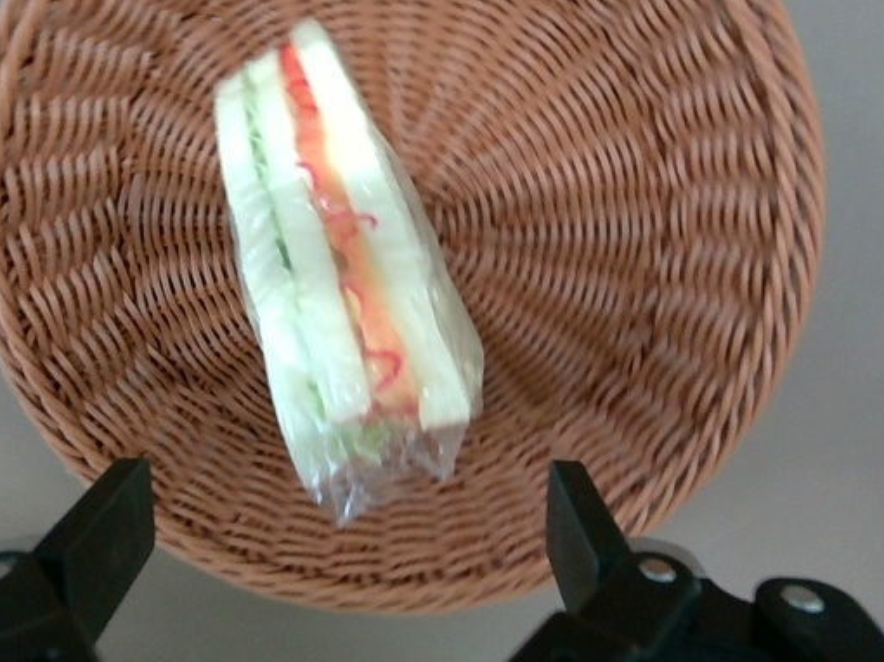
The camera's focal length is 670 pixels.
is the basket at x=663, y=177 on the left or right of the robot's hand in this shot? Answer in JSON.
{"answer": "right"}
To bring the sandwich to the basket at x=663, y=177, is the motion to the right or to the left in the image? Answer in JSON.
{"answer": "right"}
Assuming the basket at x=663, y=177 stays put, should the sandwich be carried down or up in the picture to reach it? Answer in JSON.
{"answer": "up"}
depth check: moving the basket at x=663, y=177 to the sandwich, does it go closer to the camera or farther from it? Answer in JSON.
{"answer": "closer"}
